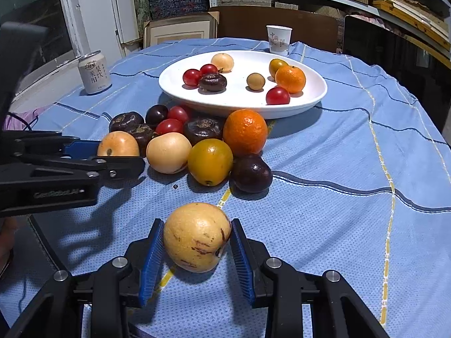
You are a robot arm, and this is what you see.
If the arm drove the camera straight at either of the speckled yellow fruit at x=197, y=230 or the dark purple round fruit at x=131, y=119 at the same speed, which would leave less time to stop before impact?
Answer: The speckled yellow fruit
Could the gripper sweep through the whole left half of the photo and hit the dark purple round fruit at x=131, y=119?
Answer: Yes
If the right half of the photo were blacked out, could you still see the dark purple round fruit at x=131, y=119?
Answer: Yes
